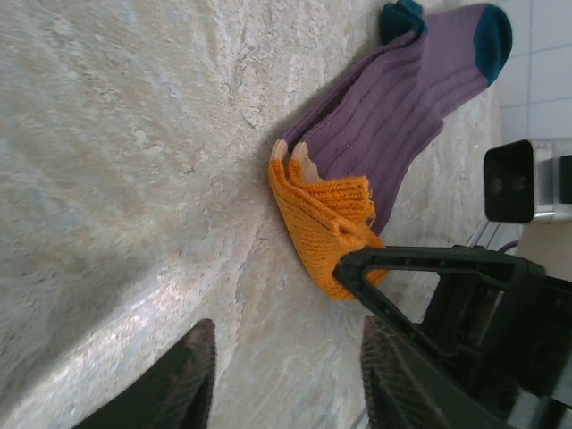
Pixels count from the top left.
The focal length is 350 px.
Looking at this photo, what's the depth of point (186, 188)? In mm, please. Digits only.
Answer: 124
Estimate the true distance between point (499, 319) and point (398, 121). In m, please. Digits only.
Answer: 0.125
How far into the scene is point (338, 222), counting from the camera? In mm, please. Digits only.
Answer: 151
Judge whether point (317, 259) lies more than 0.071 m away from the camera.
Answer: yep
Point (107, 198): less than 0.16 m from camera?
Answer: yep
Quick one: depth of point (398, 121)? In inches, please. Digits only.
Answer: 8.5
